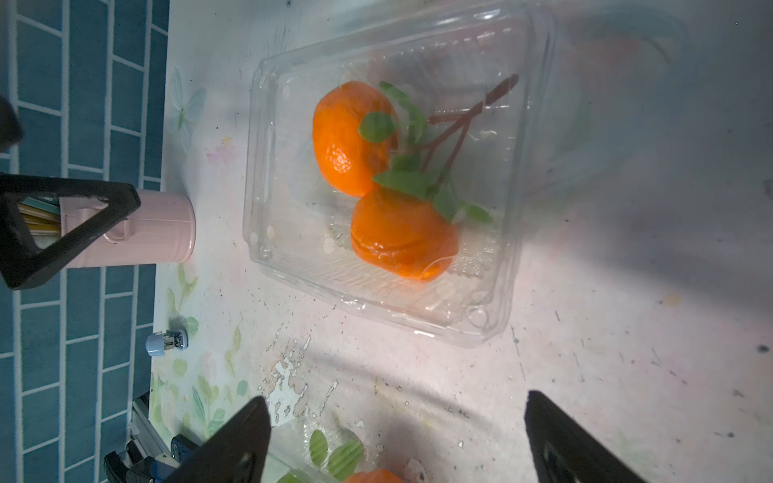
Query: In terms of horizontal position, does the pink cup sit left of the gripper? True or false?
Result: True.
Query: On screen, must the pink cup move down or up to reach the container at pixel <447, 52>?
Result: Up.
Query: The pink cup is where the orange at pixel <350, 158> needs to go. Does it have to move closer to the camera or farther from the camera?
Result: Farther.
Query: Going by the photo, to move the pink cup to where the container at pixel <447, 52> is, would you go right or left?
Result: Right.
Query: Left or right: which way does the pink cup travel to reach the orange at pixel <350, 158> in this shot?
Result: Right.
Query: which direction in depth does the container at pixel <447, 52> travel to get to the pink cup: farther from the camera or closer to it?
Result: Farther.
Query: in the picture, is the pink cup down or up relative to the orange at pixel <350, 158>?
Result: Down.
